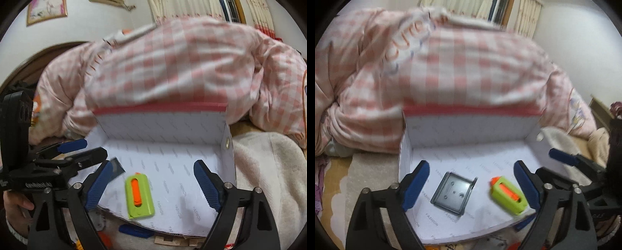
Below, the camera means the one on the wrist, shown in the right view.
(1) If I'm looking through this camera, how far away is the pink checked quilt at (464, 69) (centimetres)?
Solution: 14.9cm
(2) Kindly provide the distance between the point at (460, 193) and the pink checked quilt at (464, 69). Use centimetres.
Solution: 17.9cm
(3) Note to self: check how much farther the point at (452, 93) is from the camera than the point at (400, 187). Use centimetres.
Solution: 8.2cm
(4) Distance of the point at (526, 80) from the lens (centimetres)?
Solution: 19.5cm
